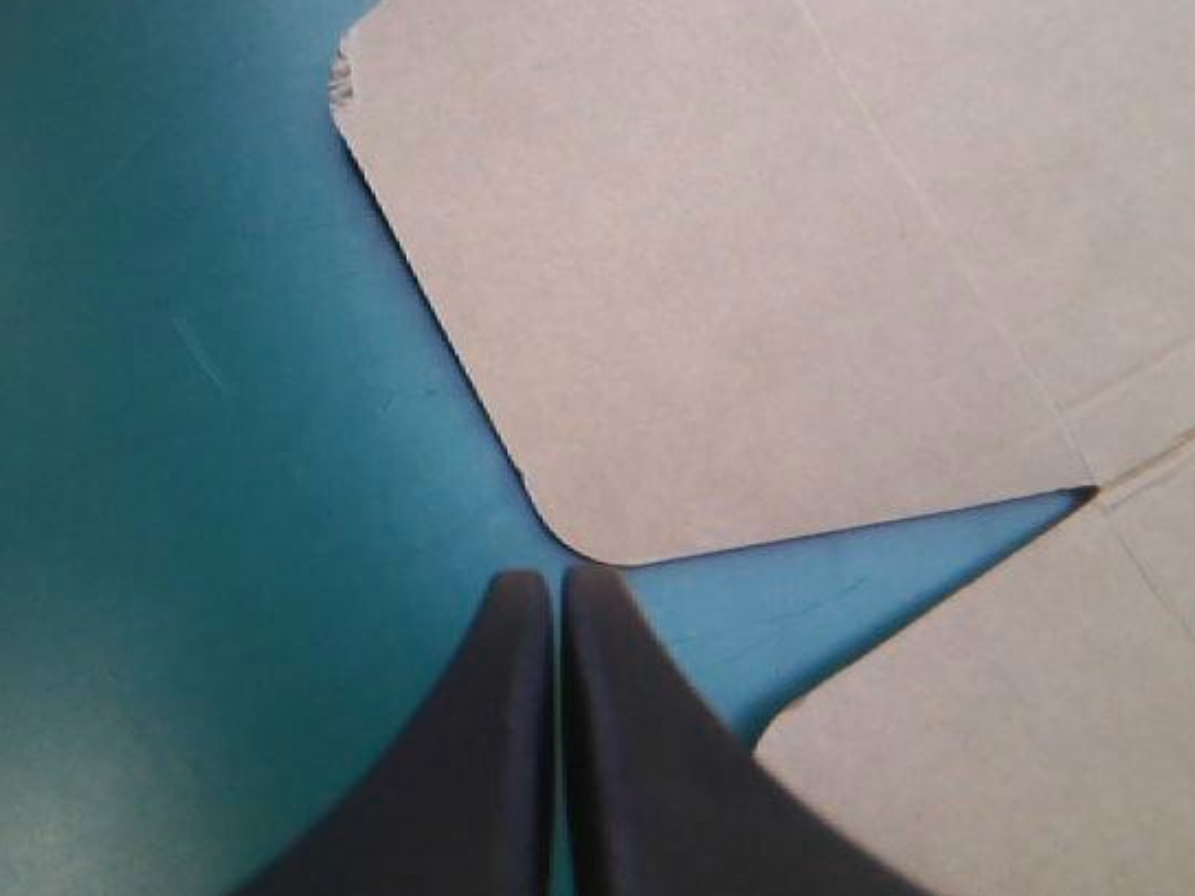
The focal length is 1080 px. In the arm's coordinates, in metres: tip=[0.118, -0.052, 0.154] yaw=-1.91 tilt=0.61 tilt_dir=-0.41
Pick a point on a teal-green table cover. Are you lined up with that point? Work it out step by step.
Teal-green table cover: at (97, 442)
Where the gripper would land if lowered straight down: (536, 645)
Error right in the image ~ -0.085 m
Error up in the image ~ 0.041 m
Image right, in the arm's axes = (cos(yaw), sin(yaw)) = (cos(-1.91), sin(-1.91)) = (-0.333, -0.943)
Image up, in the arm's axes = (-sin(yaw), cos(yaw)) = (0.943, -0.333)
Move = error right * image right + error up * image up = -0.085 * (-0.333, -0.943) + 0.041 * (0.943, -0.333) = (0.067, 0.067) m
Target = tip + move = (0.118, -0.052) + (0.067, 0.067) = (0.185, 0.015) m
Length of the move = sqrt(0.067**2 + 0.067**2) = 0.095 m
Lined up (within 0.02 m)? 0.095 >= 0.02, so no
